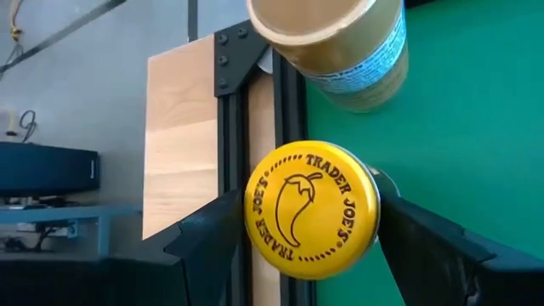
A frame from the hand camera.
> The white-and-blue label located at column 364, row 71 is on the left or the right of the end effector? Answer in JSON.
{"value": "right"}
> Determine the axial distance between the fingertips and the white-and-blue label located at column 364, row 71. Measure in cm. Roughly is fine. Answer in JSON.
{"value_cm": 4}
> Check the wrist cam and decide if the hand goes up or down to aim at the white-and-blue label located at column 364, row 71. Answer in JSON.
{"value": "up"}
